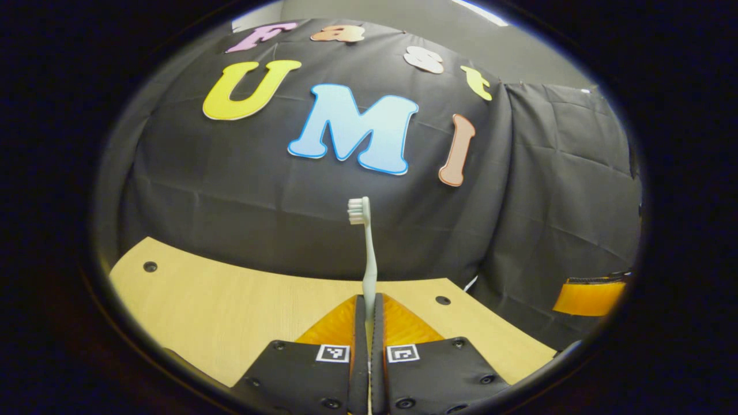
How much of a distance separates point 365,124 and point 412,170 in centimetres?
24.8

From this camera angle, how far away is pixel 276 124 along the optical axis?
1.543ft

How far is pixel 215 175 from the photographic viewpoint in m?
0.432

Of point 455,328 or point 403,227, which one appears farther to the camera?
point 403,227

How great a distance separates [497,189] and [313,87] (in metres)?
1.012

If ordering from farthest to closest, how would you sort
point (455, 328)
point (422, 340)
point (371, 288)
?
point (455, 328) → point (371, 288) → point (422, 340)

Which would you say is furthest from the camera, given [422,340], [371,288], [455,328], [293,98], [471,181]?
[471,181]

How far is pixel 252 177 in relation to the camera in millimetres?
480

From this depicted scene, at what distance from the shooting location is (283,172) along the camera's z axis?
508 millimetres

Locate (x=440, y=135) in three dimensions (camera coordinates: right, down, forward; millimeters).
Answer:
(293, -361, 650)

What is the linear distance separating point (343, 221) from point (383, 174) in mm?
221

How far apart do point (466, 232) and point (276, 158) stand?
0.846 metres

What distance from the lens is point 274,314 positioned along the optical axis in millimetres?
328

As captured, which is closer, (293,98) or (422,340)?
(422,340)

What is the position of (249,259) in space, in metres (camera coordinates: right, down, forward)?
(-0.403, 0.174, 0.511)

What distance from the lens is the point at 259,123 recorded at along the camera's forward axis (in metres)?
0.451

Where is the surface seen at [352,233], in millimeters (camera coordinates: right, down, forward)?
(-54, 74, 607)

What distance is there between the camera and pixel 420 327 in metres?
0.078

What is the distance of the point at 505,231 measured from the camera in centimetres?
76.9

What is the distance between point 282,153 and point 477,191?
2.708 feet

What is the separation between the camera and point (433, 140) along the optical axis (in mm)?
644

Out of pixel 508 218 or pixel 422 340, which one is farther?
pixel 508 218

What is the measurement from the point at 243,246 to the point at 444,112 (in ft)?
3.230
